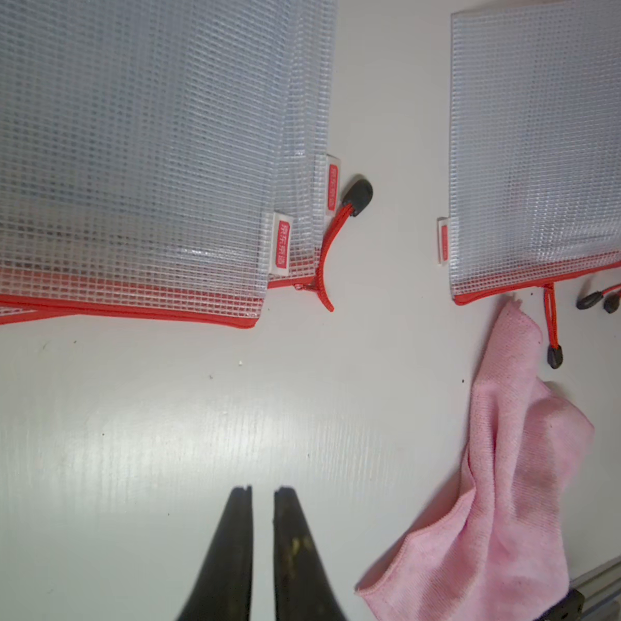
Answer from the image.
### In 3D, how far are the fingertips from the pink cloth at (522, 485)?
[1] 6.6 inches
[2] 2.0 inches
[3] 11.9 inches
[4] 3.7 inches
[3]

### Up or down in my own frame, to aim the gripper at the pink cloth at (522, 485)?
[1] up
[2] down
[2]

